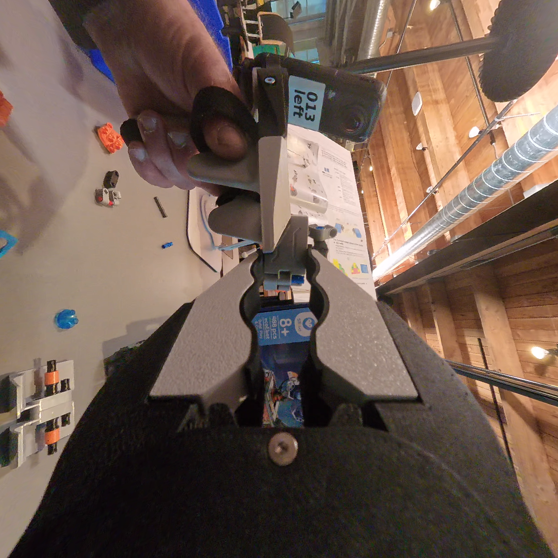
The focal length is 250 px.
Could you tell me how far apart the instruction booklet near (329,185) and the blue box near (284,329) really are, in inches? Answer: 14.8
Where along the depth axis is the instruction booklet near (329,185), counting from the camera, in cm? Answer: 60.9
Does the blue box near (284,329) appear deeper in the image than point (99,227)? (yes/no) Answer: Yes
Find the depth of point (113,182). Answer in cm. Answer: 27.1
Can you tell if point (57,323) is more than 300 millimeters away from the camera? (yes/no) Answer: No
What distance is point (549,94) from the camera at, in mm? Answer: 2220
